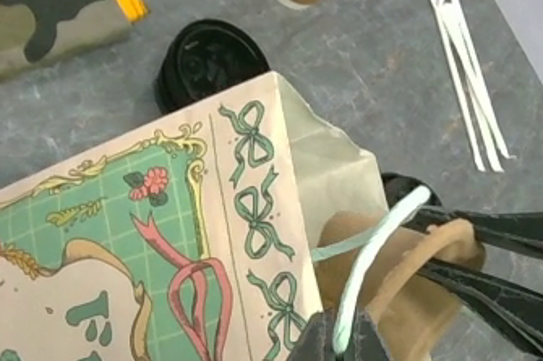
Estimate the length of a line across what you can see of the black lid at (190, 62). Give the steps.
Physical span ≈ 8.7 cm
Edges: (157, 77), (250, 38)
Apparent span = √((250 − 157)² + (77 − 38)²) = 101 px
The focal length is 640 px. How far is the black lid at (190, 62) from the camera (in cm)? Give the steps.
Depth = focal length × physical span ÷ apparent span = 640 × 8.7 ÷ 101 = 55.1 cm
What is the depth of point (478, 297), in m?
0.237
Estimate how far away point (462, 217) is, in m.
0.239
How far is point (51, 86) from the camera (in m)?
0.484
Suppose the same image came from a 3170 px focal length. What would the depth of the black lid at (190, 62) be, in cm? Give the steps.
Depth = focal length × physical span ÷ apparent span = 3170 × 8.7 ÷ 101 = 273.1 cm
